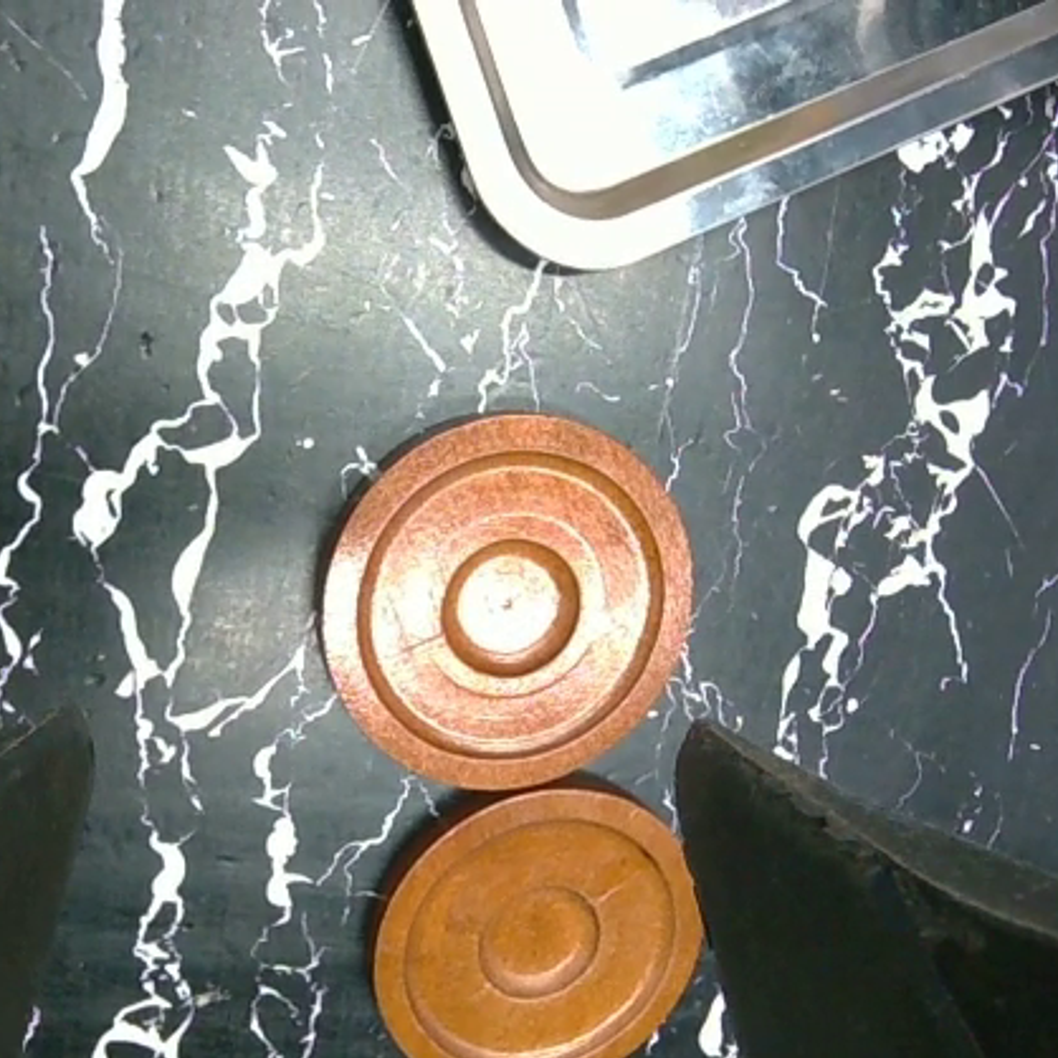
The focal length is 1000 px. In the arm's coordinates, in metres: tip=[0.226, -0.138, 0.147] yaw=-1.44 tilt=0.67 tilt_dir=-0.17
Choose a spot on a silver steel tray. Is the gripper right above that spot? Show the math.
Silver steel tray: at (623, 125)
Where the gripper would land: (277, 574)
Gap right in the image ≈ 0.094 m
Gap up in the image ≈ 0.120 m
Image right, in the arm's axes = (cos(yaw), sin(yaw)) = (cos(-1.44), sin(-1.44)) = (0.130, -0.991)
Image up, in the arm's axes = (-sin(yaw), cos(yaw)) = (0.991, 0.130)
Move = gap right × image right + gap up × image up = 0.094 × (0.130, -0.991) + 0.120 × (0.991, 0.130) = (0.131, -0.078) m
Target = tip + move = (0.226, -0.138) + (0.131, -0.078) = (0.357, -0.216) m
Length of the move = √(0.131² + (-0.078)²) = 0.152 m
Lined up (within 0.02 m)? 0.152 ≥ 0.02, so no
